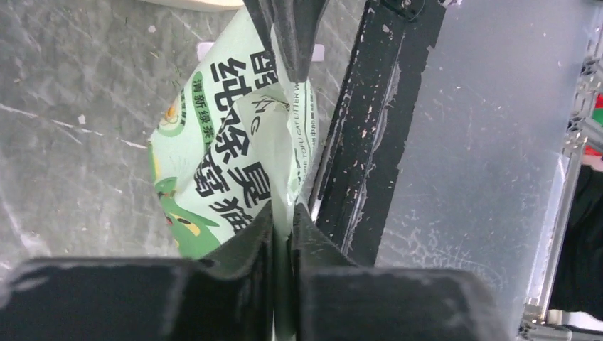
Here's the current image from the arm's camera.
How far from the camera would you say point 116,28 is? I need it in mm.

295mm, roughly.

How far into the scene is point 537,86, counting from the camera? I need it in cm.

About 55.8cm from the camera.

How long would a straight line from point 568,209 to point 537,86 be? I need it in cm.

Roughly 27.1cm in a straight line.

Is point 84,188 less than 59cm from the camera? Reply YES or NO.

YES.

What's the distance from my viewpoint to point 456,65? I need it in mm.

470mm.

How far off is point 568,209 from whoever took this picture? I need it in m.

It's roughly 0.625m from the lens.

